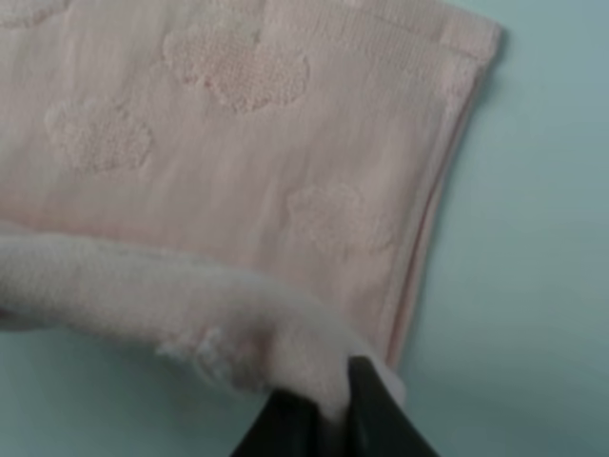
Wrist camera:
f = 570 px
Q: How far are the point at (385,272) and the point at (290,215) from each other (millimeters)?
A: ~39 mm
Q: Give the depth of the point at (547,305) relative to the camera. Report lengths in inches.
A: ~8.1 in
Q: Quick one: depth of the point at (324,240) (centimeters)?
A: ~20.4 cm
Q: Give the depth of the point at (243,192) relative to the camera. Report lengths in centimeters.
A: ~20.5 cm
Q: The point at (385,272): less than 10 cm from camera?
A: No
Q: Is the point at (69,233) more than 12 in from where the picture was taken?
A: No
